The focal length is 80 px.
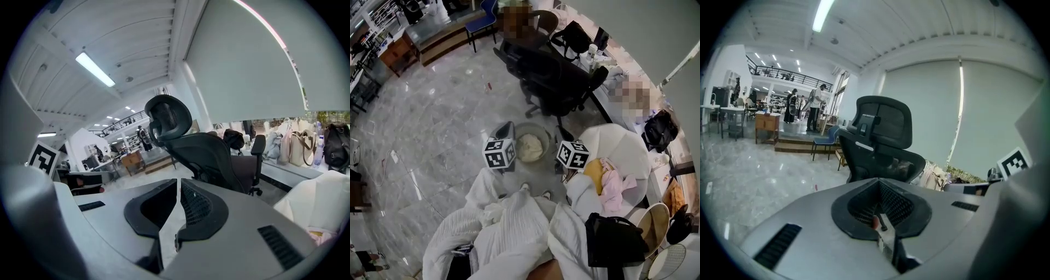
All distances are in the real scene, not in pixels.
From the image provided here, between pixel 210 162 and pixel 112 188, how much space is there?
3132mm

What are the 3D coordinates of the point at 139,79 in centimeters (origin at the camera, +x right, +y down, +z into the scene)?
(-127.8, -192.3, 211.2)

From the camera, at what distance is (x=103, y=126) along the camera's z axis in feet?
9.985

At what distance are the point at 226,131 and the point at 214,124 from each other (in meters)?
0.681

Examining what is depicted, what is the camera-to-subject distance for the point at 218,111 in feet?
4.802

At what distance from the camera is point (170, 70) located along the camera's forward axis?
2.078m

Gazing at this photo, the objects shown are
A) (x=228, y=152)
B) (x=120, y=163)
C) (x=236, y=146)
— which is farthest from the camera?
(x=120, y=163)

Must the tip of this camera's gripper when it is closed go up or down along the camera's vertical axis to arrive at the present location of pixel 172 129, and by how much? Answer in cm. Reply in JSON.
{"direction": "up", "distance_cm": 9.5}

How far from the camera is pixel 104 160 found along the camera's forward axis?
2.720 m

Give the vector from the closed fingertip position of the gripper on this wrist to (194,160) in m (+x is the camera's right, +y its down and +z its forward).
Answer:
(0.105, 0.084, 0.427)

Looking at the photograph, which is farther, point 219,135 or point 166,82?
point 166,82

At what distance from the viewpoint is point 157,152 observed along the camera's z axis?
10.597 ft

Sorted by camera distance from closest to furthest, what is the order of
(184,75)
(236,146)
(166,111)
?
(166,111), (236,146), (184,75)

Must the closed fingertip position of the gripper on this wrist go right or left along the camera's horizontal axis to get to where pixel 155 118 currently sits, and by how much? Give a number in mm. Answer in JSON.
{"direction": "left", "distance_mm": 102}

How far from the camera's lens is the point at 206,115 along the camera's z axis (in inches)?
74.03

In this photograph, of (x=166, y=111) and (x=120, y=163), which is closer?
(x=166, y=111)

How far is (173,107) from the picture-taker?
11.08 inches

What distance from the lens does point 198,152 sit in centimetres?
41.9

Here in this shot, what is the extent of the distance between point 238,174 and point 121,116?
427.2 centimetres

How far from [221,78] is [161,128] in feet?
4.392

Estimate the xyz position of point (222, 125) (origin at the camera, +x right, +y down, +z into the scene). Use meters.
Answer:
(0.911, -0.329, 1.639)

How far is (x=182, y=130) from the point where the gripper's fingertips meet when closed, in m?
0.183

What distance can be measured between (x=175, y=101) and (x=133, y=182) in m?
2.527

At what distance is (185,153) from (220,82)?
131.1 centimetres

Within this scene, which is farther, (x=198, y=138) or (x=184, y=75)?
(x=184, y=75)

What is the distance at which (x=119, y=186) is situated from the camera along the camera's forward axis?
2007 millimetres

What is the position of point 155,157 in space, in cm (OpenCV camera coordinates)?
(-86.0, 60.5, 285.9)
